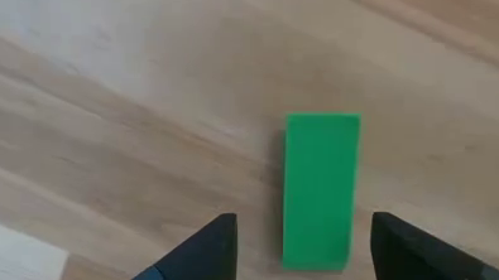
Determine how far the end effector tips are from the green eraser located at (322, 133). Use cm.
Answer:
2.6 cm.
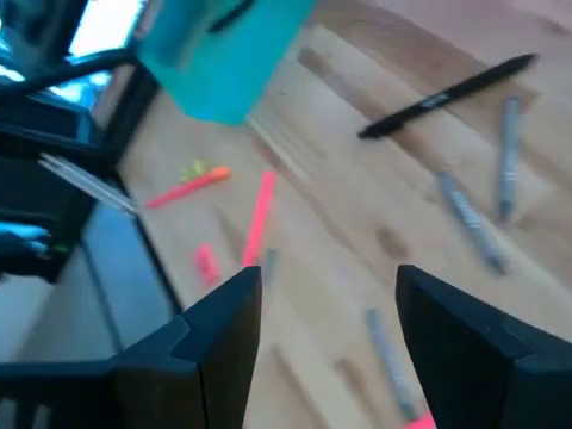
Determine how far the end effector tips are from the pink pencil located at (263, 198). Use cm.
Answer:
31.8 cm.
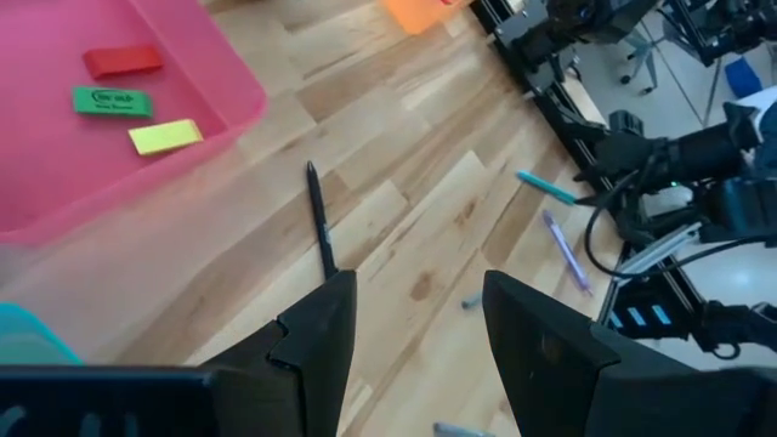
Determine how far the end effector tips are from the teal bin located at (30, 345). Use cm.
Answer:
26.5 cm.
